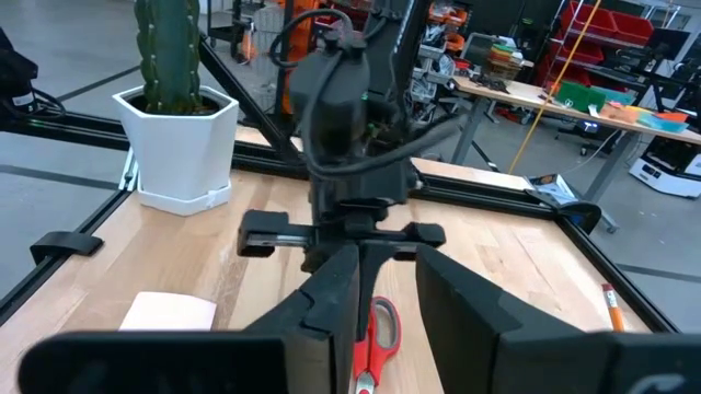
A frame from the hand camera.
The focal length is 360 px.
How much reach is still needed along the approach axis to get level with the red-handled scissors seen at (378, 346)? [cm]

18.3 cm

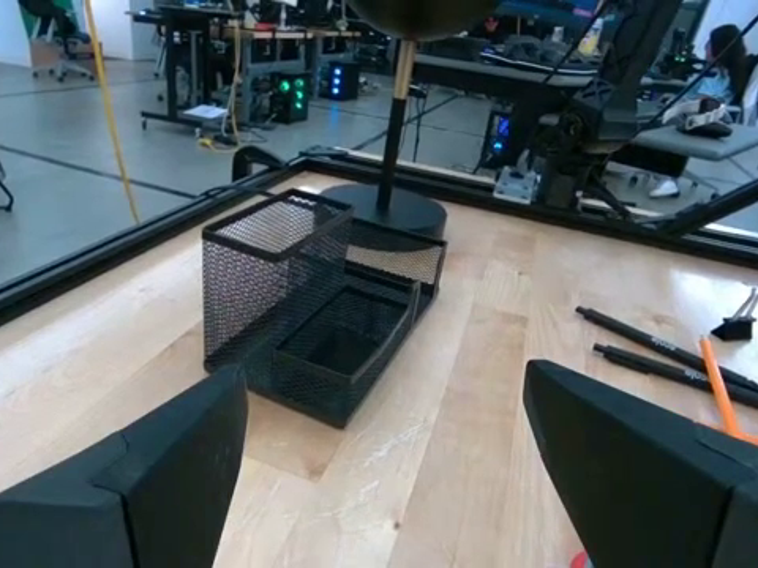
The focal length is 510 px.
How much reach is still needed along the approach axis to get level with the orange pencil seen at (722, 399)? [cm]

21.0 cm

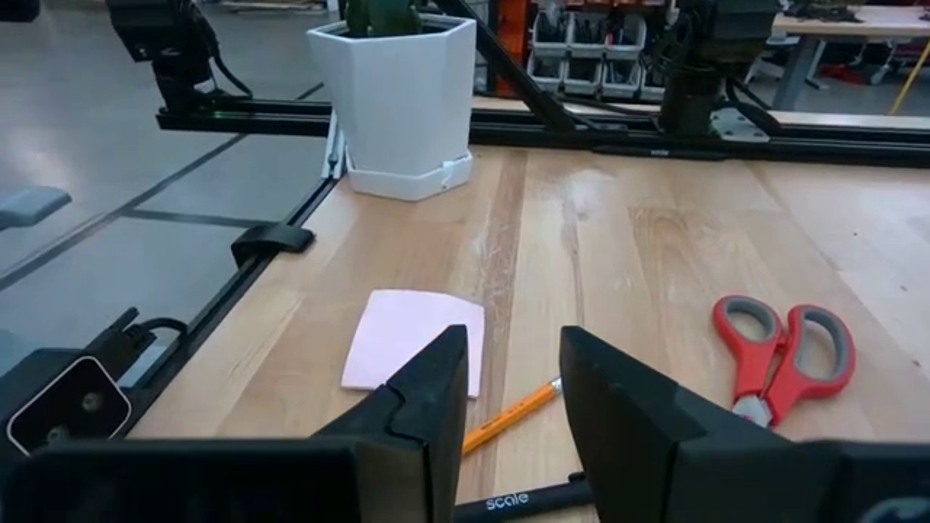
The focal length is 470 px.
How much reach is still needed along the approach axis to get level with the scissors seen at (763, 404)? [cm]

10.4 cm

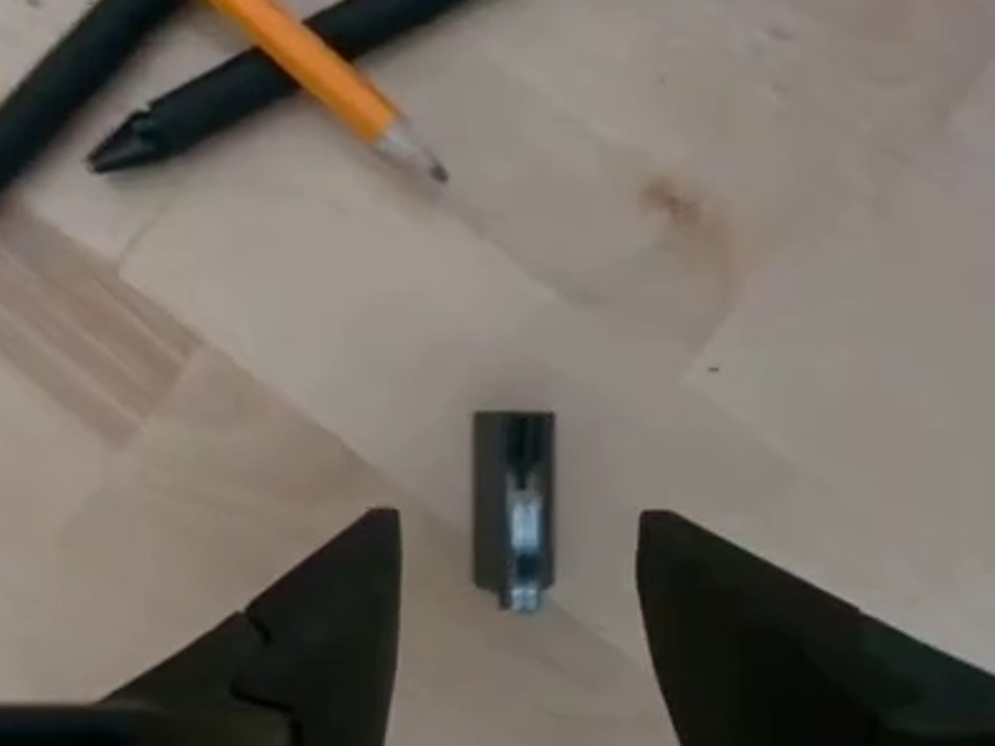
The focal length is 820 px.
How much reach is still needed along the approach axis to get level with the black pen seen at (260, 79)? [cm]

6.3 cm

